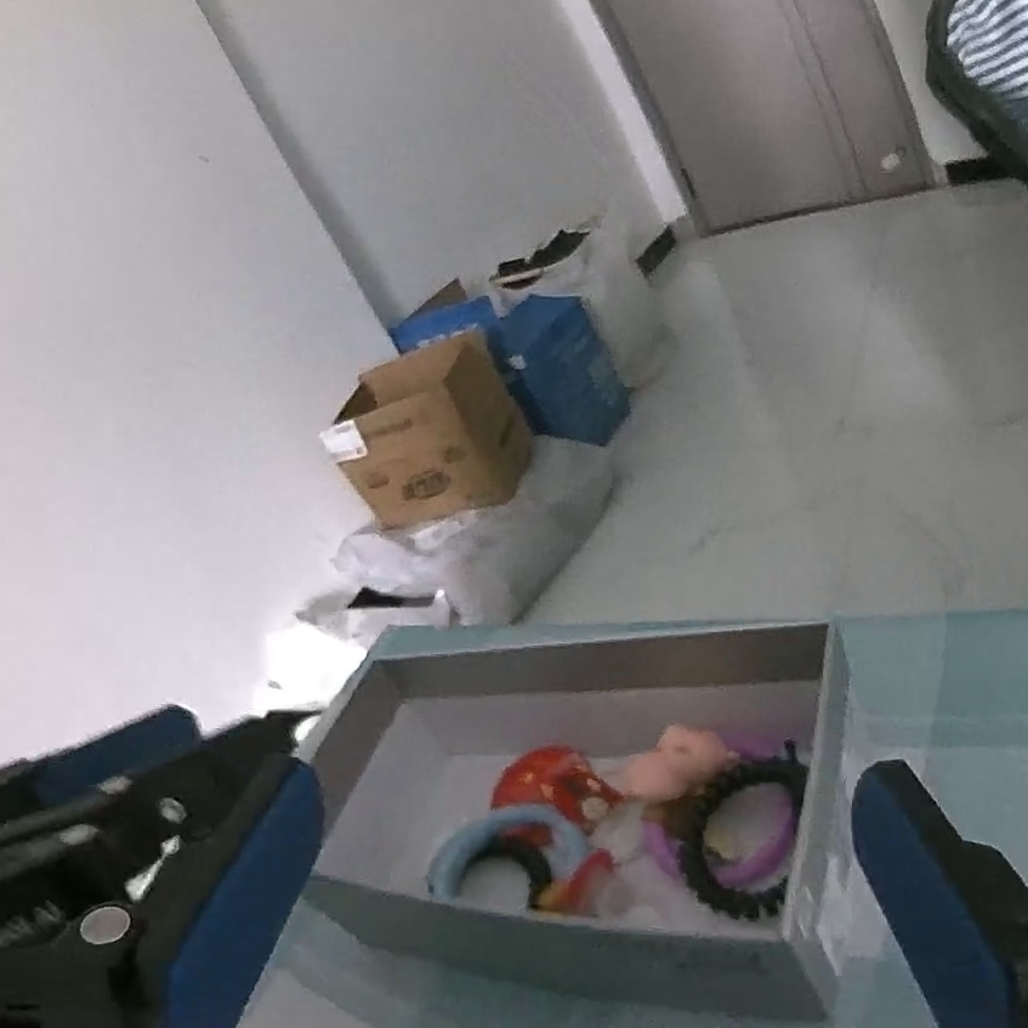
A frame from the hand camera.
Edge to edge, the box at pixel [432, 438] spans 29.5 centimetres.
Checking the small pink figurine at pixel [688, 756] against the box at pixel [432, 438], the farther from the camera turns out to be the box.
